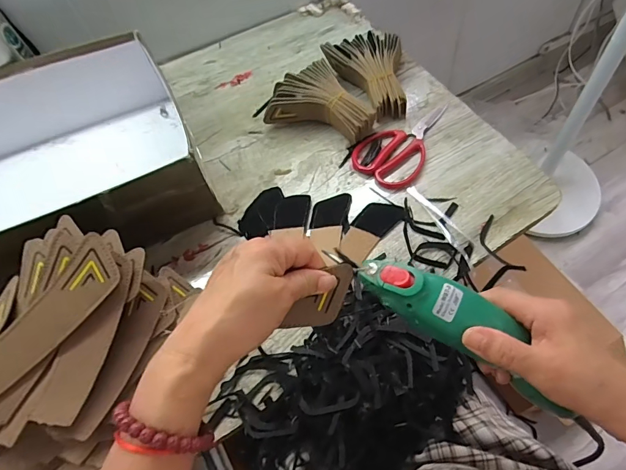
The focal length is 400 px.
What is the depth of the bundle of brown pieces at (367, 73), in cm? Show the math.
Edge pixels: (377, 33), (378, 117)
True span across the view ≈ 13.2 cm
Span in the image = √((378 - 377)² + (117 - 33)²) = 84 px
Depth = focal length × true span / span in the image = 400 × 13.2 / 84 = 62.9 cm
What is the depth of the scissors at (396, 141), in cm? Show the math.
Edge pixels: (351, 152), (442, 115)
True span across the view ≈ 14.5 cm
Span in the image = √((442 - 351)² + (152 - 115)²) = 98 px
Depth = focal length × true span / span in the image = 400 × 14.5 / 98 = 59.2 cm
